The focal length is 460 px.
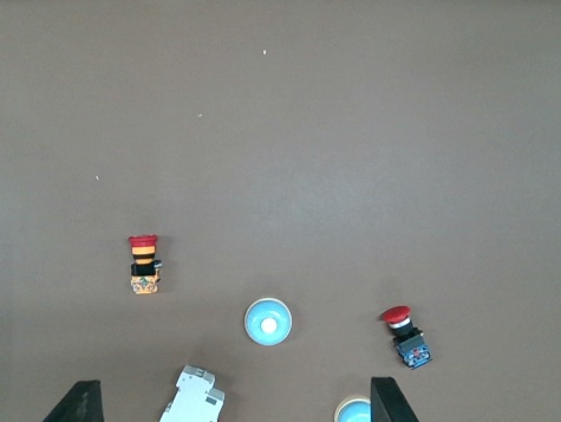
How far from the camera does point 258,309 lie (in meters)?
0.600

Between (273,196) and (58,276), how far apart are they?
0.316 metres

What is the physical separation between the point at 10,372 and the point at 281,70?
1.846ft

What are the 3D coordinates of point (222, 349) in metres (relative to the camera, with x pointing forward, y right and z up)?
(0.622, -0.080, -0.190)

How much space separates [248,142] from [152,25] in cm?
21.5

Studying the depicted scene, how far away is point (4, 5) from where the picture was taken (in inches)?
24.99

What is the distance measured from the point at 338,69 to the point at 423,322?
37.4cm

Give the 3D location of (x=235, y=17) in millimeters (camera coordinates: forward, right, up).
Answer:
(650, -64, 275)

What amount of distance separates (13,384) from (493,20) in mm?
846

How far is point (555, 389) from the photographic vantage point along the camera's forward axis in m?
0.640

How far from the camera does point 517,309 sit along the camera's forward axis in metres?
0.644

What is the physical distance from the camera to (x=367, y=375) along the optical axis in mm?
629

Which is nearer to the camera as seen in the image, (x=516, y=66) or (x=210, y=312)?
(x=210, y=312)

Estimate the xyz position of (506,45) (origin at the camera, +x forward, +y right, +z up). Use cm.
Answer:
(66.7, 32.3, 23.7)

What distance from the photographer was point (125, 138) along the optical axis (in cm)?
63.2

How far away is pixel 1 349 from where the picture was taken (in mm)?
606

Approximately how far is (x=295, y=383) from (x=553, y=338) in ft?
1.203

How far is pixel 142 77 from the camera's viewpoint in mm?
638

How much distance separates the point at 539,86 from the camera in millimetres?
665
